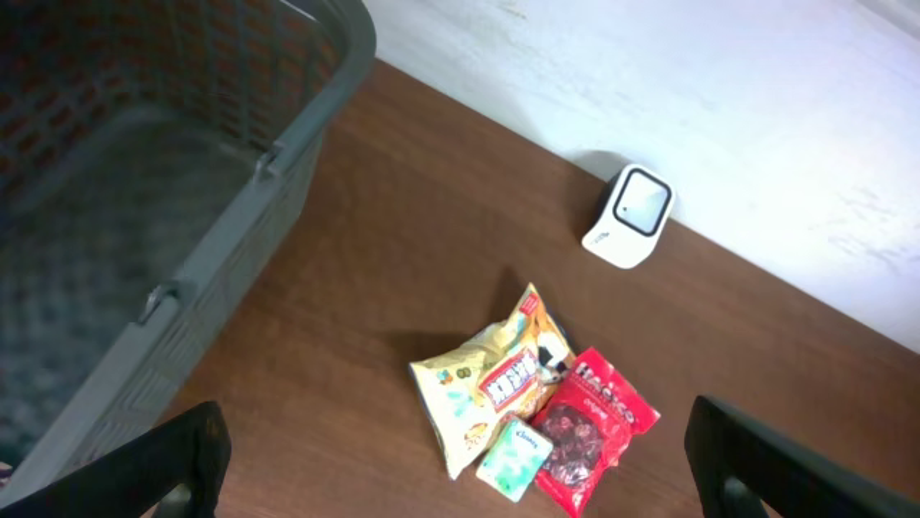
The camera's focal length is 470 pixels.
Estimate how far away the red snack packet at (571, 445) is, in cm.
55.0
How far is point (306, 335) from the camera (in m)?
0.522
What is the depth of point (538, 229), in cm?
67.7
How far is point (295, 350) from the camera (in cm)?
51.3
